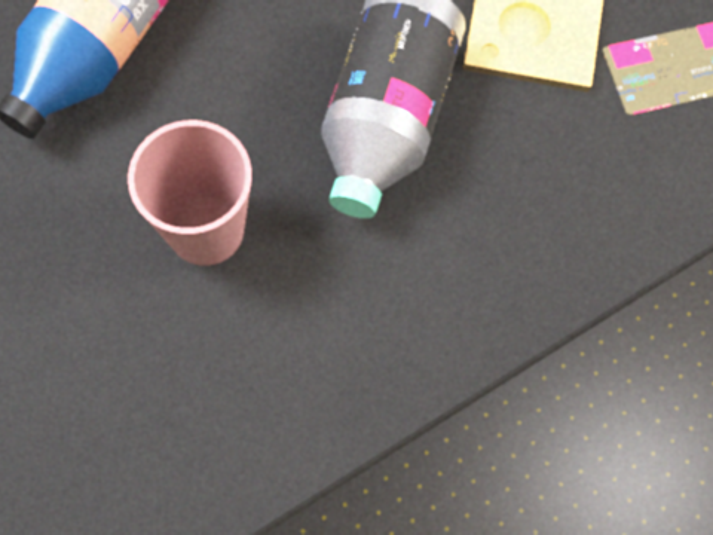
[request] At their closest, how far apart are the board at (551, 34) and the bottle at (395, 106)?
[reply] around 1.3 cm
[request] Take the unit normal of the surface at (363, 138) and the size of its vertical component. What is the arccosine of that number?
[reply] around 38 deg
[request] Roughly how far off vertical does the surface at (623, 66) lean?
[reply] around 90 deg
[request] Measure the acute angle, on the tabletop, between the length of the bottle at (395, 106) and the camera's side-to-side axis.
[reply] around 73 deg
